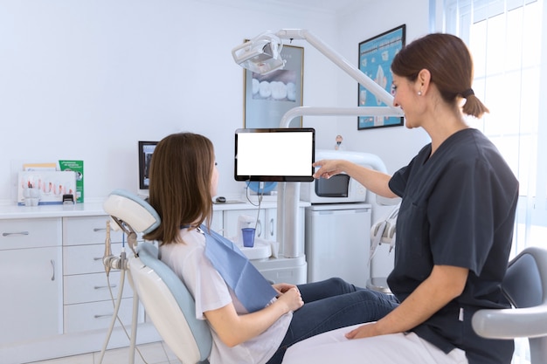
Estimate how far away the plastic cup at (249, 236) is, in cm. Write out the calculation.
Edges: (248, 227), (248, 247)
Actual size ≈ 8.3 cm
Apparent size = 247 − 227 = 20 px
Focal length ≈ 420 px
Distance = focal length × actual size / apparent size = 420 × 8.3 / 20 = 174.3 cm
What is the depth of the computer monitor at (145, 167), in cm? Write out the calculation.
Edges: (147, 141), (147, 189)
Actual size ≈ 33.8 cm
Apparent size = 189 − 141 = 48 px
Distance = focal length × actual size / apparent size = 420 × 33.8 / 48 = 295.7 cm
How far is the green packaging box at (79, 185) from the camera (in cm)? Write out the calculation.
Edges: (76, 160), (76, 202)
Actual size ≈ 28.8 cm
Apparent size = 202 − 160 = 42 px
Distance = focal length × actual size / apparent size = 420 × 28.8 / 42 = 288.0 cm
